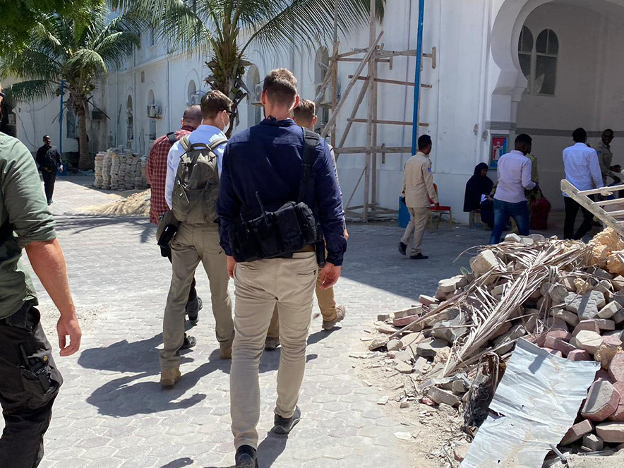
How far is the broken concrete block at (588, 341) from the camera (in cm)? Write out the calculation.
Endpoints: (575, 334), (599, 347)
Physical size ≈ 18.5 cm
Size in pixels = √((599 − 575)² + (347 − 334)²) = 27 px
Focal length ≈ 680 px
Depth = focal length × physical size ÷ size in pixels = 680 × 18.5 ÷ 27 = 465.9 cm
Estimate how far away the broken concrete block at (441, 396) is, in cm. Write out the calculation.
Endpoints: (426, 392), (460, 402)
Physical size ≈ 24.3 cm
Size in pixels = √((460 − 426)² + (402 − 392)²) = 35 px
Depth = focal length × physical size ÷ size in pixels = 680 × 24.3 ÷ 35 = 472.1 cm
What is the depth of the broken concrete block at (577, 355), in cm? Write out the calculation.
Endpoints: (567, 356), (590, 355)
Physical size ≈ 15.5 cm
Size in pixels = √((590 − 567)² + (356 − 355)²) = 23 px
Depth = focal length × physical size ÷ size in pixels = 680 × 15.5 ÷ 23 = 458.3 cm
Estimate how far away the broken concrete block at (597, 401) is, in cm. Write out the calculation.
Endpoints: (609, 381), (594, 421)
Physical size ≈ 25.4 cm
Size in pixels = √((609 − 594)² + (421 − 381)²) = 43 px
Depth = focal length × physical size ÷ size in pixels = 680 × 25.4 ÷ 43 = 401.7 cm
